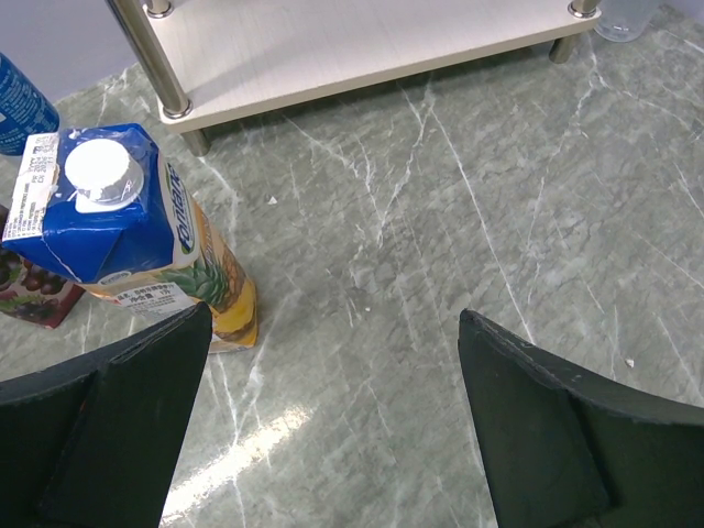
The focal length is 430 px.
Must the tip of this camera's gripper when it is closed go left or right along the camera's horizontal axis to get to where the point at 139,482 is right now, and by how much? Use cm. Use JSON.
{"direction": "left", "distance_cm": 4.4}

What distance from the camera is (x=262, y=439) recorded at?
0.371 meters

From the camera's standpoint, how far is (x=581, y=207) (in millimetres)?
456

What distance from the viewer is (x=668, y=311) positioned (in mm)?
408

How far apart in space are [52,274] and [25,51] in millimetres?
291

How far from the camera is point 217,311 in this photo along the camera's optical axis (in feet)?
1.046

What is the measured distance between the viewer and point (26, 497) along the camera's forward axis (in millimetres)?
69

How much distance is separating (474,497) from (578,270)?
23.7 cm

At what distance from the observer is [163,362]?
11.3 centimetres

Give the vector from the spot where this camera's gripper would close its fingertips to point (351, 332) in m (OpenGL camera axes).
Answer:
(0.007, -0.045, -0.258)

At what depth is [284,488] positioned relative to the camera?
0.355 metres

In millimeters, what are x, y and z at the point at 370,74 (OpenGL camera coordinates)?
(21, 204, -454)

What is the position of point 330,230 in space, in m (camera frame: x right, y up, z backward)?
(-0.021, 0.038, -0.452)

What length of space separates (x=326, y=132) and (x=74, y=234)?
0.352 metres

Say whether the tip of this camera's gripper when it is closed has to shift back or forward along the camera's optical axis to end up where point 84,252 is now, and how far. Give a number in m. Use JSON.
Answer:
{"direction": "forward", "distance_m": 0.055}

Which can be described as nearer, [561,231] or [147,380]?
[147,380]

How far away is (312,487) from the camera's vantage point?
35.5 cm

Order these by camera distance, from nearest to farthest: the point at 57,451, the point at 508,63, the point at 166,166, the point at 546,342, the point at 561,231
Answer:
1. the point at 57,451
2. the point at 166,166
3. the point at 546,342
4. the point at 561,231
5. the point at 508,63

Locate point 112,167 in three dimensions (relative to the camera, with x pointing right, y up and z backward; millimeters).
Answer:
(-111, 46, -199)

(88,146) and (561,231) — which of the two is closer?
(88,146)

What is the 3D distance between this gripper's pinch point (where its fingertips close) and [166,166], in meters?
0.150

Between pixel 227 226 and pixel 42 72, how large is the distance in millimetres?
306

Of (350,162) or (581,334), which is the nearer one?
(581,334)

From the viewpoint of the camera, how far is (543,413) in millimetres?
84

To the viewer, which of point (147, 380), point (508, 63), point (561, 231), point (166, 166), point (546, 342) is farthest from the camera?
point (508, 63)

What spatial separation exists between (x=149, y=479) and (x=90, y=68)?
1.934 ft

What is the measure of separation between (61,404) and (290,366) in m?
0.329
